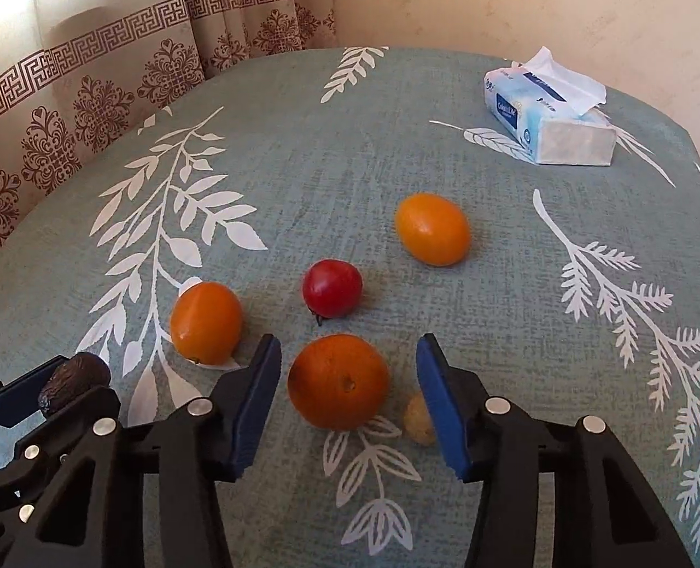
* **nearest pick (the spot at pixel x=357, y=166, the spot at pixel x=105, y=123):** the spot at pixel x=357, y=166
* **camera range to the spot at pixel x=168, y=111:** 15 inches
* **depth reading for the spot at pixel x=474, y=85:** 13 inches
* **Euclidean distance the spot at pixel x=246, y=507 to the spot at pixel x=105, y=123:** 22 inches
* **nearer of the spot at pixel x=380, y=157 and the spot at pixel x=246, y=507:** the spot at pixel x=246, y=507
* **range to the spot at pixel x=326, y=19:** 31 inches
